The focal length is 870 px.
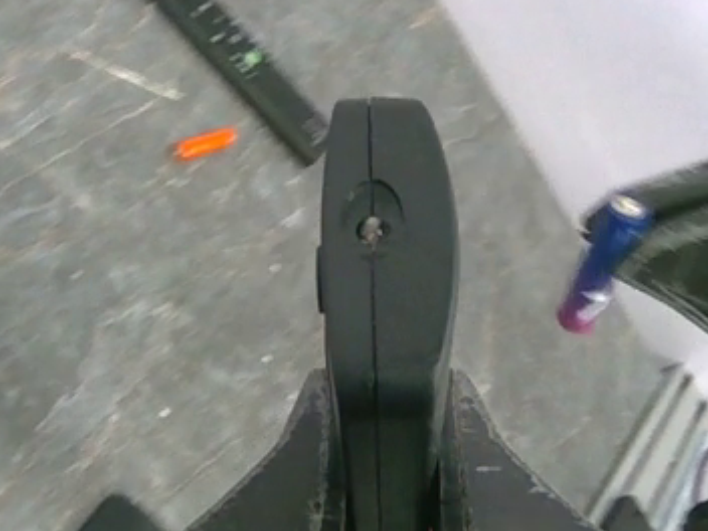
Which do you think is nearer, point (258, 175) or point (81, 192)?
point (81, 192)

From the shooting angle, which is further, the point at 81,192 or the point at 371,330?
the point at 81,192

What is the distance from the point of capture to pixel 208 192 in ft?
1.60

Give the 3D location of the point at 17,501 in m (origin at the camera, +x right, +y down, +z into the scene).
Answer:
(-0.133, 0.094, 0.350)

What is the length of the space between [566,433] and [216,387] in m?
0.30

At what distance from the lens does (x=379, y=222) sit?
93 millimetres

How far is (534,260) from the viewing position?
2.293 ft

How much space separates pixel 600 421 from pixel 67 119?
0.45 metres

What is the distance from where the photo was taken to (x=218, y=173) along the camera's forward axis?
1.636 ft

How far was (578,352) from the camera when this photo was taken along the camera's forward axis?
68.7cm

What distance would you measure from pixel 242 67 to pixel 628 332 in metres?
0.43

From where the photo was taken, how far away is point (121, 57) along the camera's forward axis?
19.03 inches

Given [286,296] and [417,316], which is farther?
[286,296]

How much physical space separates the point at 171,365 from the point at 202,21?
0.22 meters

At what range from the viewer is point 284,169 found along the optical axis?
0.54 meters

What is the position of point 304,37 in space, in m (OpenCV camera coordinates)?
(-0.033, -0.158, 0.607)

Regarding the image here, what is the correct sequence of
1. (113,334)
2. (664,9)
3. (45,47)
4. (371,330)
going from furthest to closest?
(664,9) > (45,47) > (113,334) > (371,330)

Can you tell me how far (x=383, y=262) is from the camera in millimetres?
92

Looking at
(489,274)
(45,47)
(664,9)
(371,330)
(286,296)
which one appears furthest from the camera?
(664,9)

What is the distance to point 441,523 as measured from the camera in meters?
0.08

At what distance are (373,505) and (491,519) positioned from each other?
1.2cm

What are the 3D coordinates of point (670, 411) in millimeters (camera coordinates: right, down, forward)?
(280, 129, 749)

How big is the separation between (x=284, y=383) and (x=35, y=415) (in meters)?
0.14
